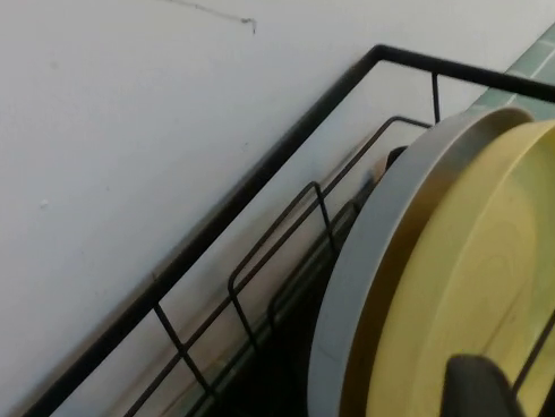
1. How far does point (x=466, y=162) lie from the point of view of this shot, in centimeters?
25.1 cm
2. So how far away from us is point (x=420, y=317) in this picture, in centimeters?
20.7 cm
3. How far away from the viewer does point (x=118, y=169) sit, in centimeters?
31.6 cm
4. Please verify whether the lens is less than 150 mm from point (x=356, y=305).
No
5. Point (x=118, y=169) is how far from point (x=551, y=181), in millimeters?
192 mm
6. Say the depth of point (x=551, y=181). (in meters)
0.300 m
